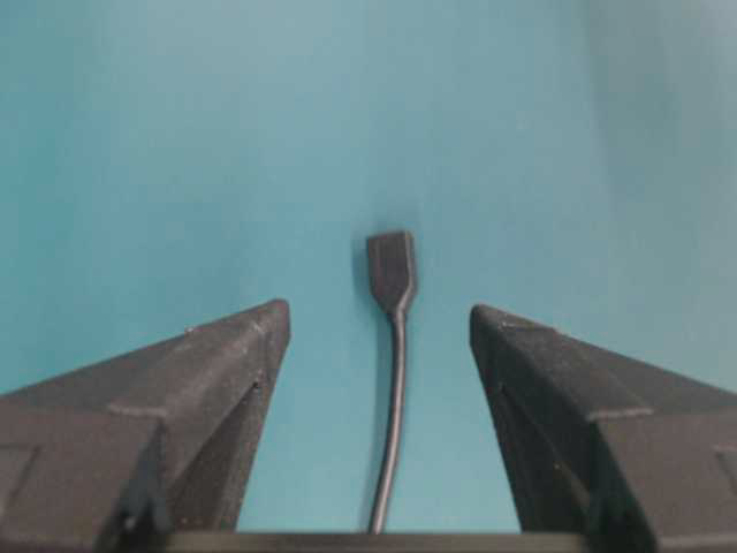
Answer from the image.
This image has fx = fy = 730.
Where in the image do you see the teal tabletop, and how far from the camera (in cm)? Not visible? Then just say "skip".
(174,138), 30.7 cm
